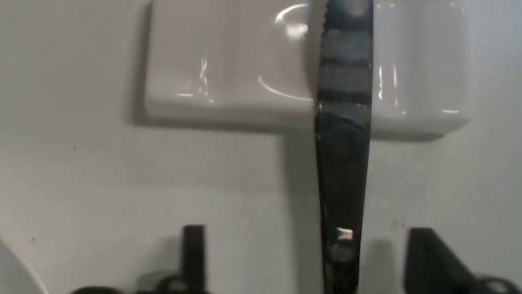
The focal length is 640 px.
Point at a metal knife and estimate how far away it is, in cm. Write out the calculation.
Position in the image: (345, 68)
Endpoints: (315, 123), (369, 126)
Size in the image = sqrt((369 - 315)^2 + (126 - 123)^2) = 54 px
Actual size: about 1.7 cm
Distance from the camera = focal length * actual size / size in the image = 640 * 1.7 / 54 = 20.1 cm
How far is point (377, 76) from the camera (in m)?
0.201
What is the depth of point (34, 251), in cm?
21.0
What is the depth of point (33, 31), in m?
0.220
